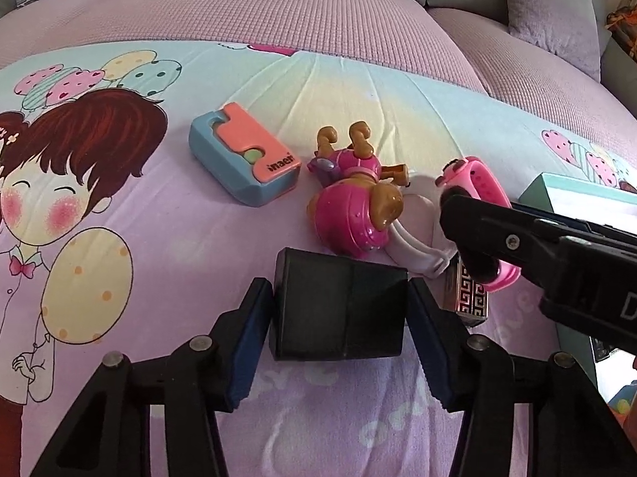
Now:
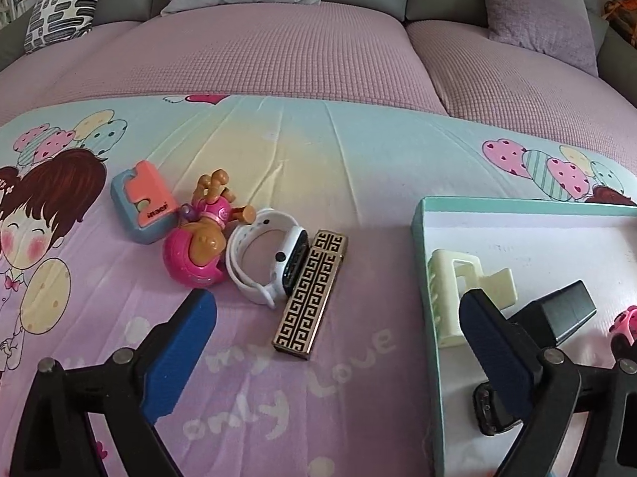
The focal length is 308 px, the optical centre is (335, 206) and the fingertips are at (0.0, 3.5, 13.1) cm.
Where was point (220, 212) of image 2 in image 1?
[374, 169]
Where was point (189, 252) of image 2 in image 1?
[370, 212]
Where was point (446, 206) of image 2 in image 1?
[557, 184]
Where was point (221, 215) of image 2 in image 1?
[375, 172]
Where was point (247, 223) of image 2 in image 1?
[402, 182]
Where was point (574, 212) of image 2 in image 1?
[622, 200]
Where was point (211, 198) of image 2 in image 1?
[362, 152]
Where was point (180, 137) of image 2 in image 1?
[262, 85]
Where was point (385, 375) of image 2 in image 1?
[532, 333]
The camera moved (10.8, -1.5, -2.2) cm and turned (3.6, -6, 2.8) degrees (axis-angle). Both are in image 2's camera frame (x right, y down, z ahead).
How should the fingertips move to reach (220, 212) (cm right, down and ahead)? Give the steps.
Match in image 1: (374, 169)
Lens distortion: small
Without the rotation = (374, 169) rotated by (-3.6, 6, -2.8) degrees = (406, 185)
Parallax in x = 406 − 220 = 186 px
Pixels from centre = 406 − 335 = 71 px
Depth = (focal length × move right − pixels from centre × move ahead) ÷ parallax = (308 × 10.8 − 71 × (-2.2)) ÷ 186 = (3326.4 − (-156.2)) ÷ 186 = 3482.6 ÷ 186 = 18.7 cm
Right of the camera ≈ -7.4 cm
Down from the camera ≈ 0.4 cm
From the fingertips = (right, down, depth) − fingertips = (-7.4, 0.4, 18.7) − (0.0, 3.5, 13.1) = (-7.4, -3.1, 5.6) cm
Is that point where the fingertips would close? no
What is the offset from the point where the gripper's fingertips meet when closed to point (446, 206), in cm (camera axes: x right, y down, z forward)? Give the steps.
Match in image 1: (557, 184)
Lens distortion: too large to triangulate
Depth by eye ≈ 19.4 cm
Right of the camera ≈ 7.3 cm
Down from the camera ≈ 0.0 cm
From the fingertips = (right, down, depth) − fingertips = (7.3, 0.0, 19.4) − (0.0, 3.5, 13.1) = (7.3, -3.5, 6.3) cm
Is that point where the fingertips would close? no
